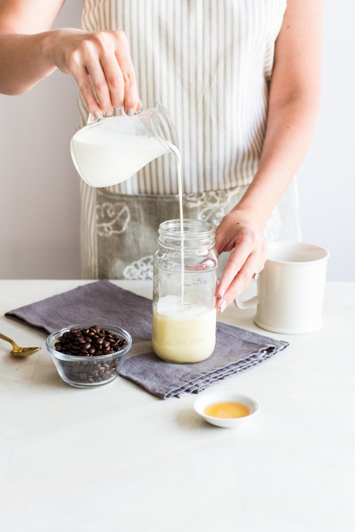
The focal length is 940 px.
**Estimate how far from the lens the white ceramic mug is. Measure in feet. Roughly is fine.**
4 ft

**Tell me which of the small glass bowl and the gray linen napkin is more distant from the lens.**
the gray linen napkin

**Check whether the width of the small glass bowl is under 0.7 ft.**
yes

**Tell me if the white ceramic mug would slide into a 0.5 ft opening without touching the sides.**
yes

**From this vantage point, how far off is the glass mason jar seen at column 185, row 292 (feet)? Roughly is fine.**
4 ft

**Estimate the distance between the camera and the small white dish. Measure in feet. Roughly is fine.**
4 ft

